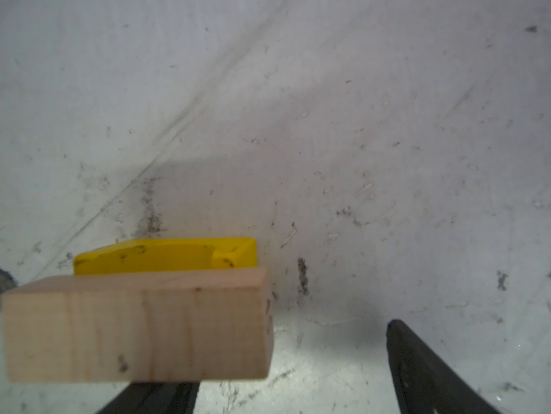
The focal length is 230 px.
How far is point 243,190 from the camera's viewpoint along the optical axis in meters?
0.11

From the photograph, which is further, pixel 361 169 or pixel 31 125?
pixel 31 125

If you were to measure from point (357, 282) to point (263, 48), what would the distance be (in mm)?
104

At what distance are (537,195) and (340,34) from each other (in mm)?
104

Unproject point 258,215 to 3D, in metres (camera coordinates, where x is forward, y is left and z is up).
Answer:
(0.105, 0.007, -0.003)

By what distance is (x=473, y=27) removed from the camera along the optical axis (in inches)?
3.48

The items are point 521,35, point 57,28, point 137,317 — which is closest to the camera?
point 137,317

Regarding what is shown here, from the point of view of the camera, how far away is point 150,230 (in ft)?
0.37

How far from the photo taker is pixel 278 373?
0.11 meters

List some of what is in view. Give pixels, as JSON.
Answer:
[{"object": "yellow block", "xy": [166, 256]}]

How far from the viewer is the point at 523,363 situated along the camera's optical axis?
0.302ft

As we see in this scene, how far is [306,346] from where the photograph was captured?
10.5 cm

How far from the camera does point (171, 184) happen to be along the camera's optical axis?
11.0 centimetres

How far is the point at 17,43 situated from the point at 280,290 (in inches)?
6.47

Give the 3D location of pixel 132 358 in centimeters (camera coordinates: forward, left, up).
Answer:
(6.6, 3.8, -3.8)

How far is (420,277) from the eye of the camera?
9.6 cm

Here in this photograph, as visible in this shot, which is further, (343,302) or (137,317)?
(343,302)

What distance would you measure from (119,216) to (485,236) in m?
0.16
